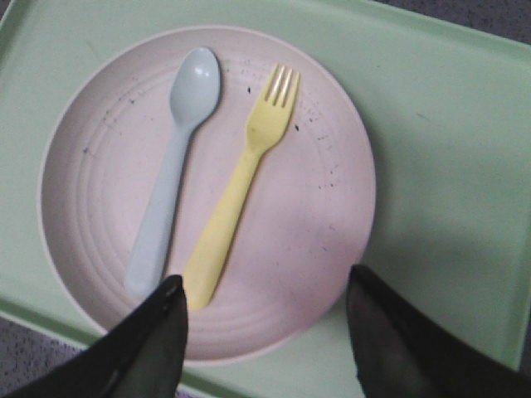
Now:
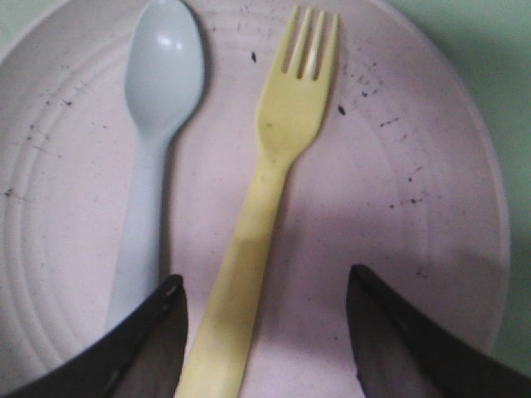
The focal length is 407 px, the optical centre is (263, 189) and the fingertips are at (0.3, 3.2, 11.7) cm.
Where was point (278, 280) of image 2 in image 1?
[246, 223]
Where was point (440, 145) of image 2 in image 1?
[348, 152]
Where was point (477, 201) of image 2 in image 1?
[364, 186]
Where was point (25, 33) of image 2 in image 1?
[118, 55]
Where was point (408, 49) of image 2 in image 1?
[335, 96]
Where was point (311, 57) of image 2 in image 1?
[282, 94]
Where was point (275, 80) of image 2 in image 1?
[259, 104]
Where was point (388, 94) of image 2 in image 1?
[323, 121]
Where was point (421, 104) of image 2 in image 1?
[340, 128]
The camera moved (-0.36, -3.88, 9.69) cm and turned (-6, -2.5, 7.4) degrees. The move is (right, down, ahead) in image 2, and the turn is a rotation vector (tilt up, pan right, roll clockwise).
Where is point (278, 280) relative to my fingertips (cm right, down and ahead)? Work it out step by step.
In image 1: (246, 223)
Lens distortion: small
Corrected for the turn = (246, 223) rotated by (6, 2.5, -7.4) degrees = (266, 181)
Disparity in y = 181 - 280 = -99 px
Pixels from centre = 181 - 189 = -8 px
Depth = (focal length × move down - pixels from centre × move ahead) / disparity = (407 × (-3.88) - (-8) × 9.69) / (-99) = (-1579.16 - (-77.52)) / (-99) = -1501.64 / (-99) = 15.2 cm
Right of the camera = (x - centre x) × depth / focal length = (278 - 263) × 15.2 / 407 = 0.6 cm
Down from the camera = (y - centre y) × depth / focal length = (280 - 189) × 15.2 / 407 = 3.4 cm
From the fingertips = (right, down, depth) - fingertips = (0.6, 3.4, 15.2) - (0.3, 3.2, 11.7) = (0.3, 0.2, 3.5) cm
Between the fingers? no
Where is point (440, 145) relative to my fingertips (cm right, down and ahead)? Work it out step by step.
In image 1: (348, 152)
Lens distortion: small
Corrected for the turn = (348, 152) rotated by (6, 2.5, -7.4) degrees = (360, 96)
Disparity in x = 360 - 440 = -80 px
Pixels from centre = 360 - 263 = 97 px
Depth = (focal length × move right - pixels from centre × move ahead) / disparity = (407 × (-0.36) - 97 × 9.69) / (-80) = (-146.52 - 939.93) / (-80) = -1086.45 / (-80) = 13.6 cm
Right of the camera = (x - centre x) × depth / focal length = (440 - 263) × 13.6 / 407 = 5.9 cm
Down from the camera = (y - centre y) × depth / focal length = (145 - 189) × 13.6 / 407 = -1.5 cm
From the fingertips = (right, down, depth) - fingertips = (5.9, -1.5, 13.6) - (0.3, 3.2, 11.7) = (5.6, -4.7, 1.9) cm
Between the fingers? no
